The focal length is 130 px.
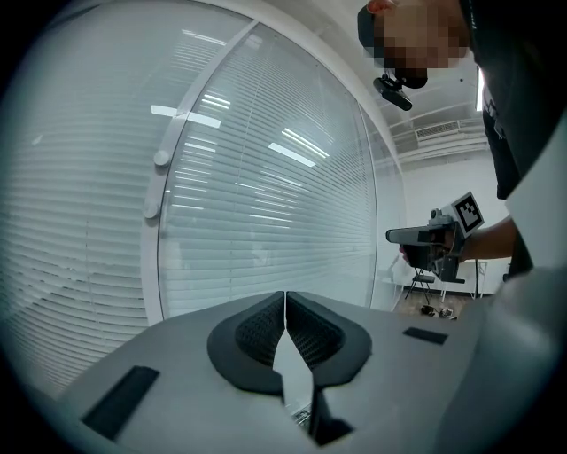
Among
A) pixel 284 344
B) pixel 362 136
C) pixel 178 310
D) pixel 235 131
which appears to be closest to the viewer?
pixel 178 310

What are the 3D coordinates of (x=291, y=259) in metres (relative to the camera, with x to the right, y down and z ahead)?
(0.023, 0.101, 0.406)

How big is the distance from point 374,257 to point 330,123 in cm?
88.6

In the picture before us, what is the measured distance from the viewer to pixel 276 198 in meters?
0.379

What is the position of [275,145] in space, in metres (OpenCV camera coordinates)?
(-0.029, -0.251, 0.378)

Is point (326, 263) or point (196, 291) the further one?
point (326, 263)

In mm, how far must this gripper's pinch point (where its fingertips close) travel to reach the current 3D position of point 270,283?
275

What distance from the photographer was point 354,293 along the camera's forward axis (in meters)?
0.658

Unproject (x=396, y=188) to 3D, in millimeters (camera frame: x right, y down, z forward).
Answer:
(1614, -553, 1559)

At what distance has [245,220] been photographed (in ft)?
1.058

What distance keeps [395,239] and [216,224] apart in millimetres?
360

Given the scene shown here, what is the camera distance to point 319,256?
48.2cm

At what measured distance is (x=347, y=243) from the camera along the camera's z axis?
1.981ft

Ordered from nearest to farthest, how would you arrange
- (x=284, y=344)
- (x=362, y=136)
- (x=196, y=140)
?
(x=196, y=140) → (x=284, y=344) → (x=362, y=136)

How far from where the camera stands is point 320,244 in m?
0.485

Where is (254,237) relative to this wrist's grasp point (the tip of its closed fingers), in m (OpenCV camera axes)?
(-0.084, -0.027, 0.226)

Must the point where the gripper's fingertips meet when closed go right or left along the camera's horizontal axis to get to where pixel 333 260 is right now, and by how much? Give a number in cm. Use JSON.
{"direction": "right", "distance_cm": 19.8}

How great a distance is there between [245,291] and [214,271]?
9.6cm

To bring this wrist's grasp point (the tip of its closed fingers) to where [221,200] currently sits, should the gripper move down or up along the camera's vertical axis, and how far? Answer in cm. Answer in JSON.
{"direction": "up", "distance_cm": 11.3}

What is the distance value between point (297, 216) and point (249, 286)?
250mm

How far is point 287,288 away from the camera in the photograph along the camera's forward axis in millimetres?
394

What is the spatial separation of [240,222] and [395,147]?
3619 millimetres

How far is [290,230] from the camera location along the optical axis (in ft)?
1.329

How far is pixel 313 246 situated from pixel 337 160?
446mm

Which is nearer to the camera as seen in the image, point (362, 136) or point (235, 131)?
point (235, 131)

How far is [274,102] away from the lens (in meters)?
0.378

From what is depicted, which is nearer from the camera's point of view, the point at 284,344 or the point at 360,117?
the point at 284,344
